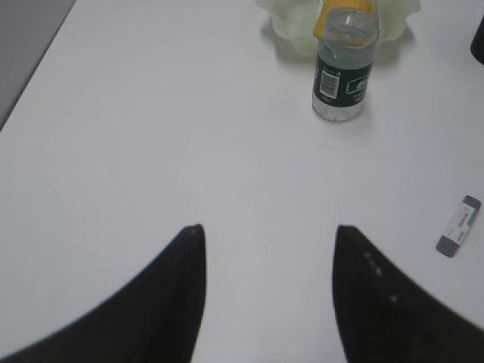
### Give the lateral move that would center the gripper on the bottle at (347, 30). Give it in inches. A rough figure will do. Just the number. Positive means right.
3

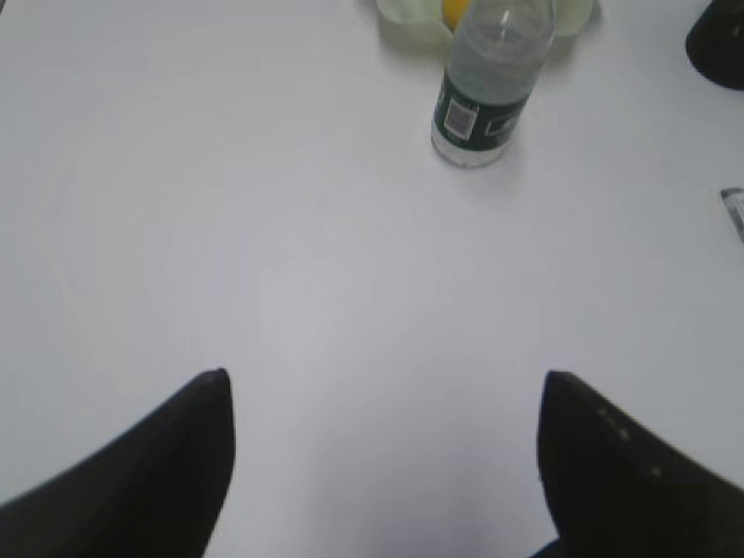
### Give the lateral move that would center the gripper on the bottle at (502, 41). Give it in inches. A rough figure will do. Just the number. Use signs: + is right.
3

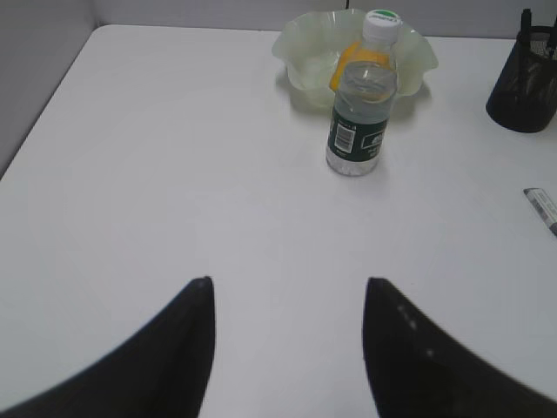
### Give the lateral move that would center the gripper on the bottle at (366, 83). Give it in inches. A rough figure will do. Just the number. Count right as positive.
3

